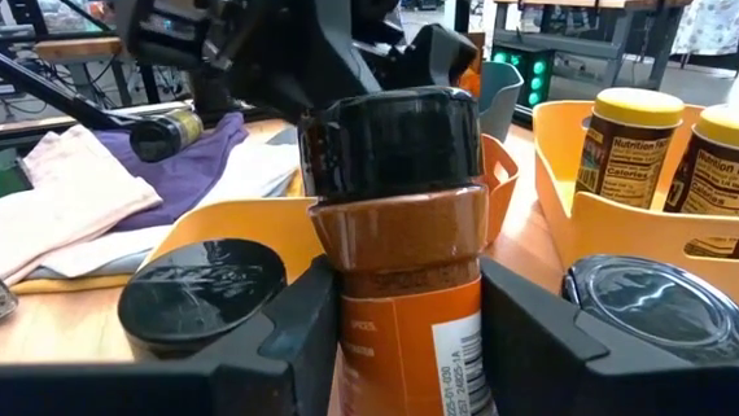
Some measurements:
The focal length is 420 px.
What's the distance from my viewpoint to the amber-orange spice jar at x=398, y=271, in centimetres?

8.7 cm

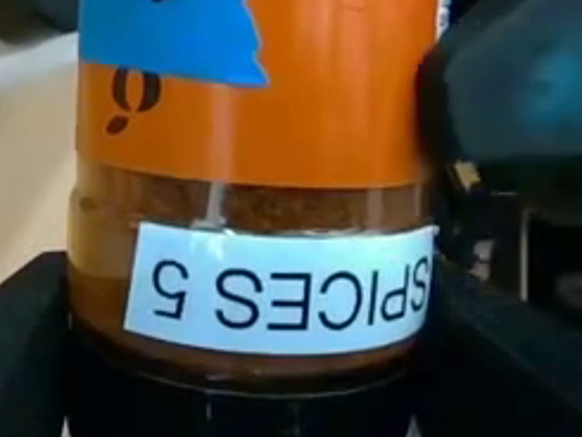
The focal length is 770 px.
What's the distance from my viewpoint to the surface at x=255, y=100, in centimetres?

7.4 cm

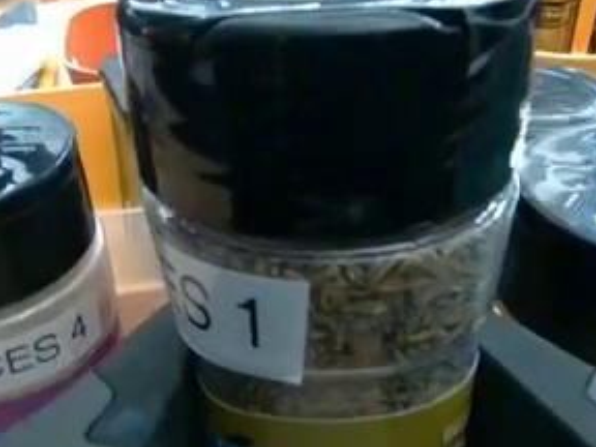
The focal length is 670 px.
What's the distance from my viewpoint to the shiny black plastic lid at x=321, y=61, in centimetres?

5.6 cm

